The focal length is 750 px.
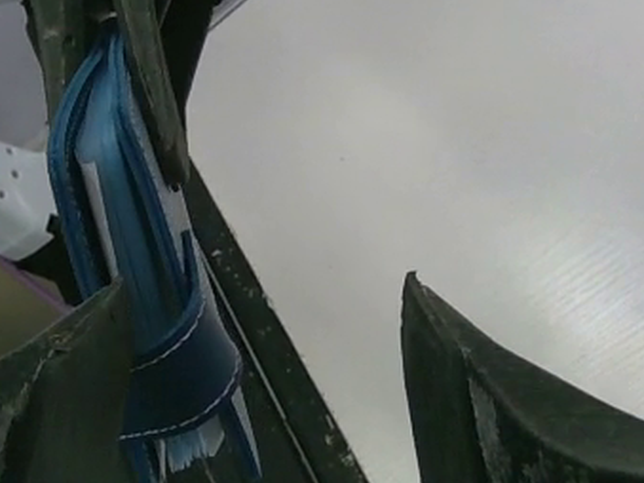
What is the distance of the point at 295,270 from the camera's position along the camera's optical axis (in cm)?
57.3

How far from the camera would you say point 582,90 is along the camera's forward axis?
20.57 inches

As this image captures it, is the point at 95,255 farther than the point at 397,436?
No

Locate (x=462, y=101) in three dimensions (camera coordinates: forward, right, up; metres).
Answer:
(0.565, 0.106, 0.106)

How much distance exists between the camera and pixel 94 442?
116 mm

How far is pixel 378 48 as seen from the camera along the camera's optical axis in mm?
627

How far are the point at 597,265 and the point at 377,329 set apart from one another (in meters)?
0.15

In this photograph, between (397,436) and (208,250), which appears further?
(208,250)

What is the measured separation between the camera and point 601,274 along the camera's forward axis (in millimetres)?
465

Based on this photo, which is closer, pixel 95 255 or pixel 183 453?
pixel 95 255

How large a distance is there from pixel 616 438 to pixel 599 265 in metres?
0.42

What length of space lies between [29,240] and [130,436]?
37.0 cm

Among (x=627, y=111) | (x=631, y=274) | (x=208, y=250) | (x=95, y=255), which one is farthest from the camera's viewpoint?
(x=208, y=250)

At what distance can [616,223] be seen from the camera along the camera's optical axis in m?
0.47

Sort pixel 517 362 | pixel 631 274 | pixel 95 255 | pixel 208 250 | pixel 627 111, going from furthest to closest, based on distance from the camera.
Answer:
pixel 208 250, pixel 627 111, pixel 631 274, pixel 95 255, pixel 517 362

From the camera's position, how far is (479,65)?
57.1cm

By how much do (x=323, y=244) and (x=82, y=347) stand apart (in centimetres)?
46.1

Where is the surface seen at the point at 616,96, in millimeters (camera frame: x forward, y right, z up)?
(508, 200, 99)

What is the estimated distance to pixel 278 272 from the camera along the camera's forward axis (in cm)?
58.0

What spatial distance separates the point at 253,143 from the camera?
0.65 meters

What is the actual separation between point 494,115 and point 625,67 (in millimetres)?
94

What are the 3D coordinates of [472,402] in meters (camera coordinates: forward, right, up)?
(0.090, 0.018, -0.019)

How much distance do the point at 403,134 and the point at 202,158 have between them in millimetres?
196
